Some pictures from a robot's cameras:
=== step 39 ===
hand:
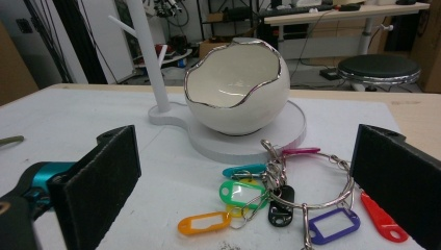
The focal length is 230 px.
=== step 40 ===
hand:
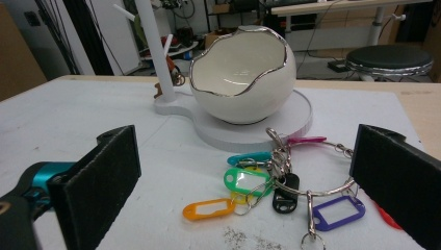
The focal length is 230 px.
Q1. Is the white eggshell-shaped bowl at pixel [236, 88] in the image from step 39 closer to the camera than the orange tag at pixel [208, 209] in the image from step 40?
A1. No.

